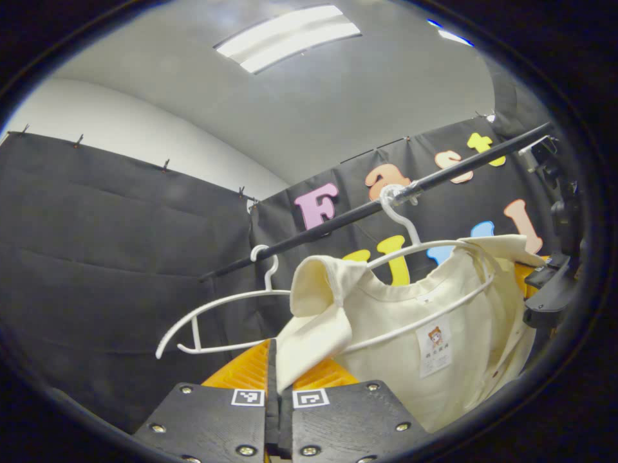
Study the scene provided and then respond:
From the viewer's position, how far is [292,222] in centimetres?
123.0

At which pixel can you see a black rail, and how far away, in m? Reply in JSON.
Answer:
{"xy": [370, 209], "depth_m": 0.295}

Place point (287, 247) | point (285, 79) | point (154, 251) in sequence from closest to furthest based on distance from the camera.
point (287, 247)
point (154, 251)
point (285, 79)

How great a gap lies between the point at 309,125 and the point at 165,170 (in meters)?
1.870

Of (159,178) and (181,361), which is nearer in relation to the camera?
(181,361)

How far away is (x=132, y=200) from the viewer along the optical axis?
2.419 ft

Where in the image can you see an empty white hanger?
(220, 301)

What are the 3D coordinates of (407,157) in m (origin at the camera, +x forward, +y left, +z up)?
(1.034, -0.587, 0.484)

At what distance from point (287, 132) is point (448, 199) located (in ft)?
7.187

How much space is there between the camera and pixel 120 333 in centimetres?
41.3

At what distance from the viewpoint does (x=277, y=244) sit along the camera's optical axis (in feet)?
1.211

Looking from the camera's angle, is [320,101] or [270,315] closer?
[270,315]

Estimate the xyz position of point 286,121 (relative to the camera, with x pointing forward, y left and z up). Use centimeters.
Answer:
(219.5, 23.0, 153.5)

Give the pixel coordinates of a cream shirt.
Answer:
(466, 337)

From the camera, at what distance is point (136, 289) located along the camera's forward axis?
1.862 feet

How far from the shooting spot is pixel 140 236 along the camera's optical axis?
69.4 cm

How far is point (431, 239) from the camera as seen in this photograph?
805 millimetres

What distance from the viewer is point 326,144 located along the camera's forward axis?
253.7 centimetres

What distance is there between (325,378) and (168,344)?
2.778 ft

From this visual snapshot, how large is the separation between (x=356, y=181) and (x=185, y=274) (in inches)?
43.00
